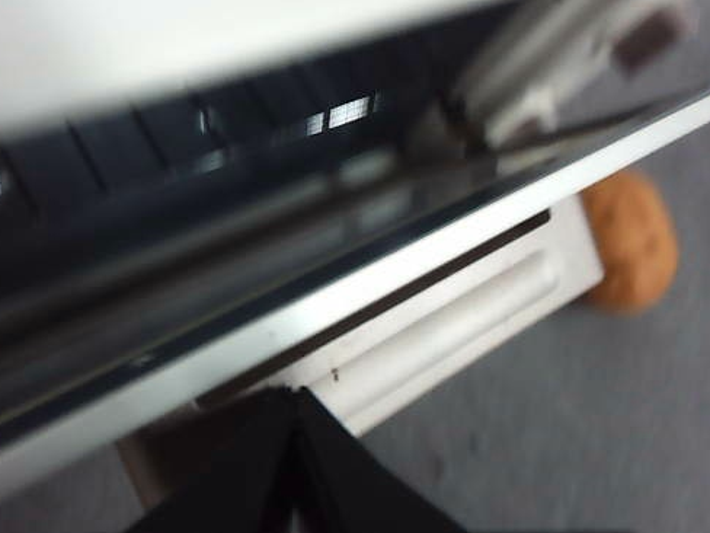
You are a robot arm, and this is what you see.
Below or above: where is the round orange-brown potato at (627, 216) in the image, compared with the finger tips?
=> Above
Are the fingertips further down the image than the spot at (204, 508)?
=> No
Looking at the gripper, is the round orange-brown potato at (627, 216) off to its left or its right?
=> Right
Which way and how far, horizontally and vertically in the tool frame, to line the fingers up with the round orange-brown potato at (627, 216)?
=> 175 mm to the right and 21 mm down
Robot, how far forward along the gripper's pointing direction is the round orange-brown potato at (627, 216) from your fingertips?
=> About 231 mm
